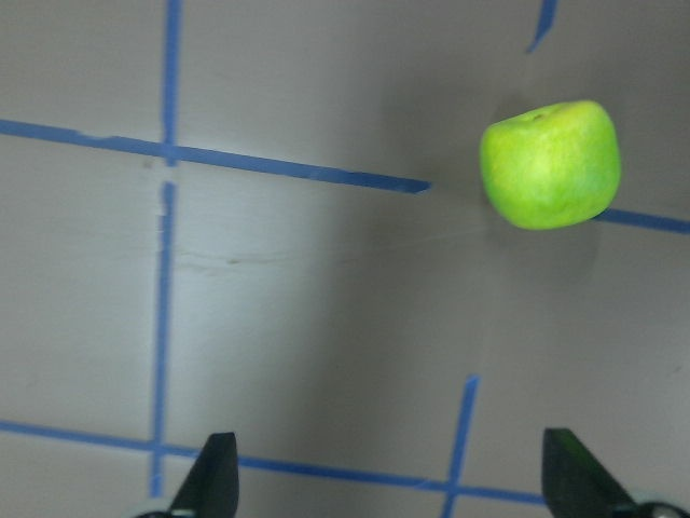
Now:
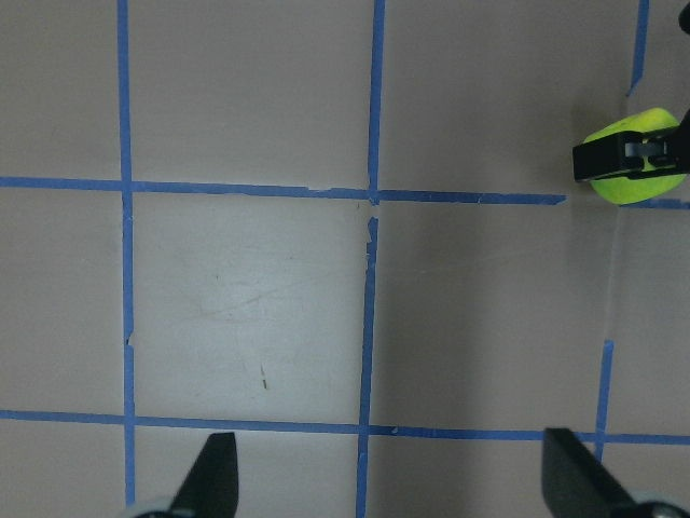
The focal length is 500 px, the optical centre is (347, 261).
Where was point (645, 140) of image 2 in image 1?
moved
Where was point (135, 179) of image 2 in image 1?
out of view
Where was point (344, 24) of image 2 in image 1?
out of view
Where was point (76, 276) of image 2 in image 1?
out of view
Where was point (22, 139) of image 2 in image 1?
out of view
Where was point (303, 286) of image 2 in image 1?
[73, 265]
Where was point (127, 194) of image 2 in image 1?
out of view
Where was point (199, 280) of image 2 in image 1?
out of view
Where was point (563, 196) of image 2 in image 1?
[426, 184]
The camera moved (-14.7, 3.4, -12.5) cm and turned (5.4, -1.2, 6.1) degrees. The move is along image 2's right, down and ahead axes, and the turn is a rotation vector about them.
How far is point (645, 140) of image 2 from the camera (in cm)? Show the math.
In image 1: it moved, so can't triangulate
Estimated depth ≈ 35.8 cm
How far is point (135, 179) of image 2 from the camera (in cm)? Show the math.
In image 1: out of view, so can't triangulate
Estimated depth ≈ 48.3 cm
